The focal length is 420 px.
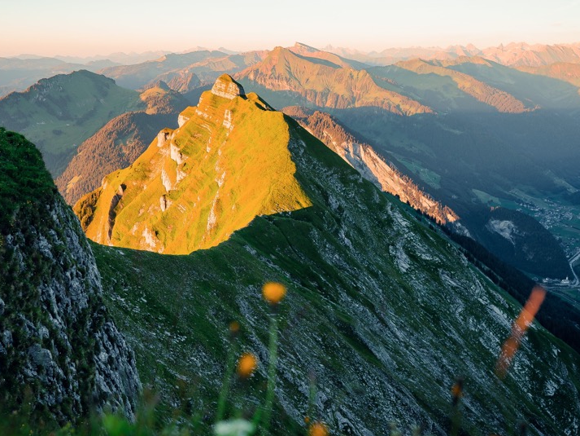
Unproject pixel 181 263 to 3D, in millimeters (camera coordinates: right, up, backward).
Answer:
(-12894, -5409, -49156)

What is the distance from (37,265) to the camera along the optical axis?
19.9 m

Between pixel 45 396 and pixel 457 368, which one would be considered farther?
pixel 457 368

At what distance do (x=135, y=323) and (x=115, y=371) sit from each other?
10994 millimetres

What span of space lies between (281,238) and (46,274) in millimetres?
58780

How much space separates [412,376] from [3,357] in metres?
59.8

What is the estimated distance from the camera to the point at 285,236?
3126 inches

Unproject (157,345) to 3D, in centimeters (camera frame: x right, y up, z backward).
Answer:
(-1052, -1009, -3276)

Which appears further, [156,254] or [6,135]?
[156,254]

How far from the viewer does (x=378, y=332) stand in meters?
72.2

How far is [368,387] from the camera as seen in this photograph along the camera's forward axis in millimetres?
50917

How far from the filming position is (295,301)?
57.3 meters

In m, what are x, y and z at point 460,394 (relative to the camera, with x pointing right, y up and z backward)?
(3.29, -3.42, -8.53)

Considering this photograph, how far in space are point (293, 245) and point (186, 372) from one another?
156ft

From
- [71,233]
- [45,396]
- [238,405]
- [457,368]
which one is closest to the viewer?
[45,396]

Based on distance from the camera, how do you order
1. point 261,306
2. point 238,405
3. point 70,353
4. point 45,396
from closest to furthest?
point 45,396 → point 70,353 → point 238,405 → point 261,306

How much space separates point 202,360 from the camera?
34.9 m

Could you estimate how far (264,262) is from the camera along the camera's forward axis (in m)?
66.3

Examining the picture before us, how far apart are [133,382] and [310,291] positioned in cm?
4399

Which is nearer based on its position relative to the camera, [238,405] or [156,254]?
[238,405]

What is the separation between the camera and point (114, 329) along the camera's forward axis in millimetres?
24810

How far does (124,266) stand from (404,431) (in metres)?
36.4

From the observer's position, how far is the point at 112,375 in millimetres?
22243
